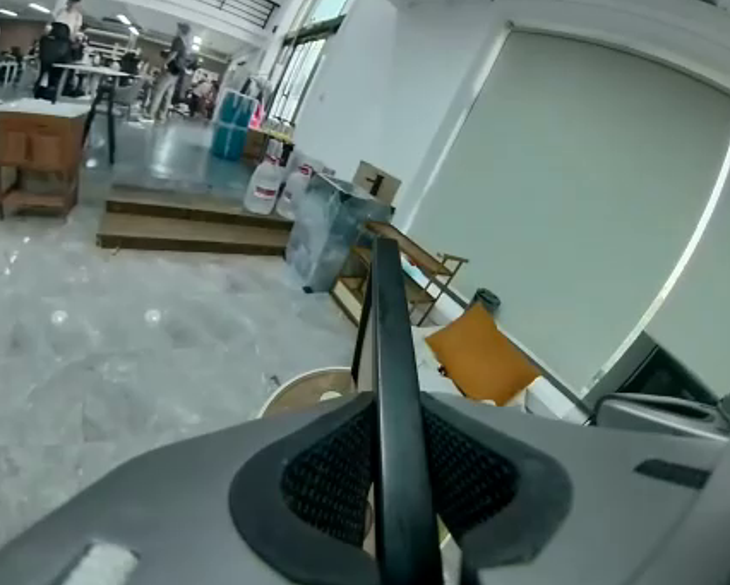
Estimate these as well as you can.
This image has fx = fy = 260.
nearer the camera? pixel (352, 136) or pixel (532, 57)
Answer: pixel (532, 57)
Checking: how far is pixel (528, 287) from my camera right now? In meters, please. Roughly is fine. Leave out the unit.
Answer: 1.5
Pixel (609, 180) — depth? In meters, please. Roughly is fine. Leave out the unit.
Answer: 1.0
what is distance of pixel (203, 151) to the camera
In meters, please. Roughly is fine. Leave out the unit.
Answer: 2.9
